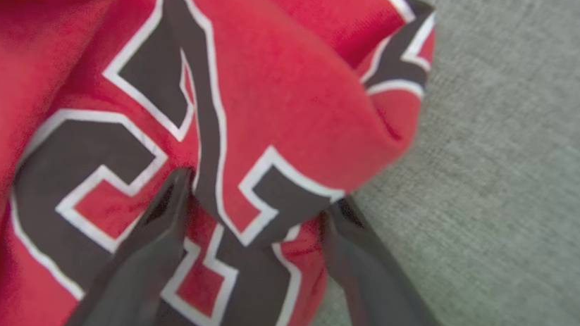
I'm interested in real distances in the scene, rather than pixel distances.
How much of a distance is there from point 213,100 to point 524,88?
6.9 centimetres

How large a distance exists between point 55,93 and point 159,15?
0.125 feet

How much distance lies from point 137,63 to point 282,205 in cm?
6.0

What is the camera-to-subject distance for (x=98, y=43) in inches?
3.72

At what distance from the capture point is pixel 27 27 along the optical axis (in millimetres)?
88

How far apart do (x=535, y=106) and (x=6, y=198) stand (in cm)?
13.4

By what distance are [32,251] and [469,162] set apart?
0.111 meters

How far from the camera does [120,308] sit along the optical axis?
0.065 meters

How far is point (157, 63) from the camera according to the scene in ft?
0.312

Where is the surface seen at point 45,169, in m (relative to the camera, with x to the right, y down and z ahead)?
(-0.069, 0.002, 0.089)

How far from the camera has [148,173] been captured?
9.6cm

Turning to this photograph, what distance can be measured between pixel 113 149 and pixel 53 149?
1.7 cm

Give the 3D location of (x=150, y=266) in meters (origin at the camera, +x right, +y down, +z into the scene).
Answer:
(-0.031, 0.023, 0.074)

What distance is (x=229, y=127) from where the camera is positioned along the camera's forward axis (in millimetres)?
76

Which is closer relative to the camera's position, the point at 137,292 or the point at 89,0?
the point at 137,292

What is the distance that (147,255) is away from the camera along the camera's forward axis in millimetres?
75

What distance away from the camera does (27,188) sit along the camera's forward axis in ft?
0.286

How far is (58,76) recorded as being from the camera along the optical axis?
89 mm

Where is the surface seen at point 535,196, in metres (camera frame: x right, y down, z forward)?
(0.054, 0.007, 0.084)

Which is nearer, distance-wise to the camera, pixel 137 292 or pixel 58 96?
pixel 137 292
